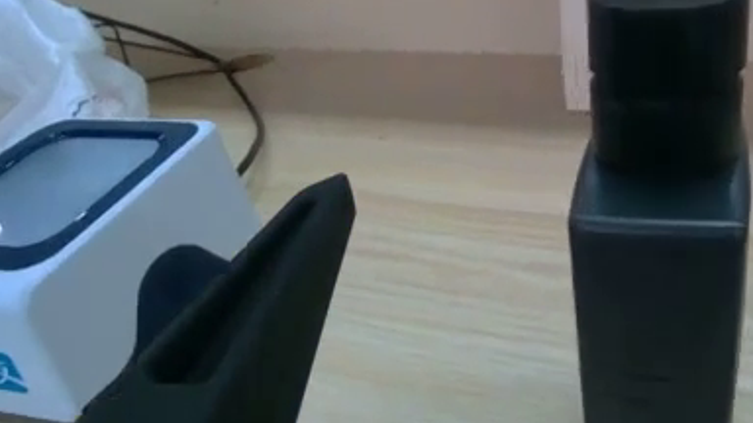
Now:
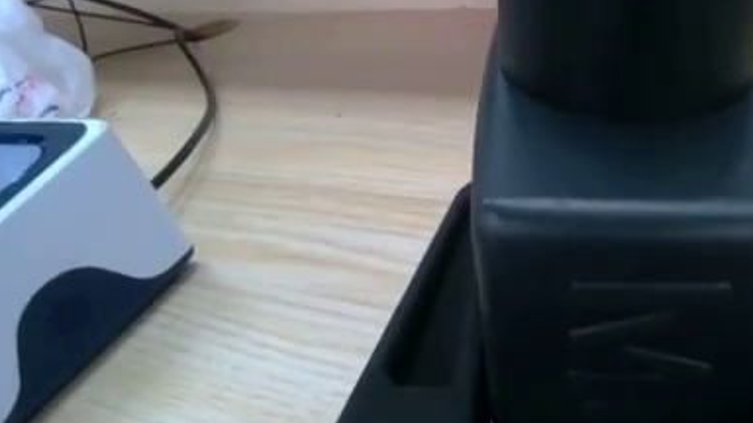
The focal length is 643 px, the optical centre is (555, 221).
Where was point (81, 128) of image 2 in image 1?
[193, 127]
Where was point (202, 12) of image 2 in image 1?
[232, 46]
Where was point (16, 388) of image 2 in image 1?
[134, 341]
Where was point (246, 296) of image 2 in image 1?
hidden
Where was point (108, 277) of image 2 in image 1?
[204, 255]
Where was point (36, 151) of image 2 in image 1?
[154, 145]
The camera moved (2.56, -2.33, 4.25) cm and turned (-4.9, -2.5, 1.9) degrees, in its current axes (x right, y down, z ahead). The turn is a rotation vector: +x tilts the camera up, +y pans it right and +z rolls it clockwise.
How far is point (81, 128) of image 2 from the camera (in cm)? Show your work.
In image 1: (193, 127)
Lens distortion: small
With the camera's turn undone = (193, 127) rotated by (4.9, 2.5, -1.9) degrees = (220, 84)
Shift in x = 220 - 81 = 139 px
Pixels from centre = 220 - 555 = -335 px
Depth = (focal length · move right - pixels from centre · move ahead) / shift = (643 · 2.56 - (-335) · 4.25) / 139 = (1646.08 - (-1423.75)) / 139 = 3069.83 / 139 = 22.1 cm
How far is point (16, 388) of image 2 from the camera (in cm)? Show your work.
In image 1: (134, 341)
Lens distortion: small
With the camera's turn undone = (134, 341) rotated by (4.9, 2.5, -1.9) degrees = (181, 295)
Shift in x = 181 - 16 = 165 px
Pixels from centre = 181 - 555 = -374 px
Depth = (focal length · move right - pixels from centre · move ahead) / shift = (643 · 2.56 - (-374) · 4.25) / 165 = (1646.08 - (-1589.5)) / 165 = 3235.58 / 165 = 19.6 cm
